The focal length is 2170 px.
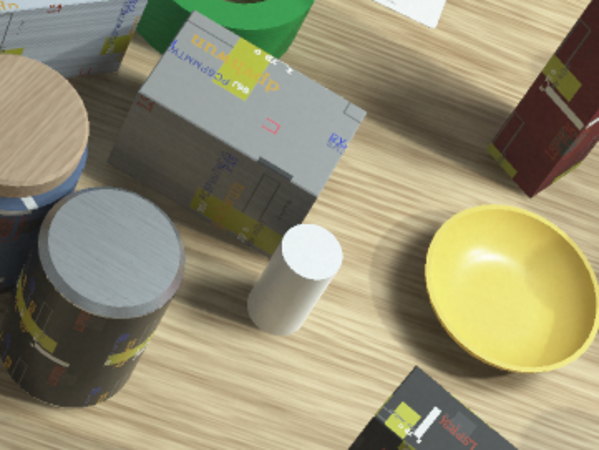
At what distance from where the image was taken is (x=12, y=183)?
1.064m

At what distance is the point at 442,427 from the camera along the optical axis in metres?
1.017

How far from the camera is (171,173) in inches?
47.53

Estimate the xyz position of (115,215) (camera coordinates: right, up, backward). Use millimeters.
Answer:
(-91, 5, -1080)

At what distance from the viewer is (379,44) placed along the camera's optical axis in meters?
1.331

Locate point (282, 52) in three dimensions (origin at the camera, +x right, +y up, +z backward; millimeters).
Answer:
(-10, 103, -1296)

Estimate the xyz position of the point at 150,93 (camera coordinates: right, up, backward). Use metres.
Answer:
(-0.080, 0.070, -1.167)

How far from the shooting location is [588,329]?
1.242 metres

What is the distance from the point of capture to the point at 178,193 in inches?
47.96

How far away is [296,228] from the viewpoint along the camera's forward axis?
116.3 cm

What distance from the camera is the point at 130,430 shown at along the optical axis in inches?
45.16

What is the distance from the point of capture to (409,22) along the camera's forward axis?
1347mm
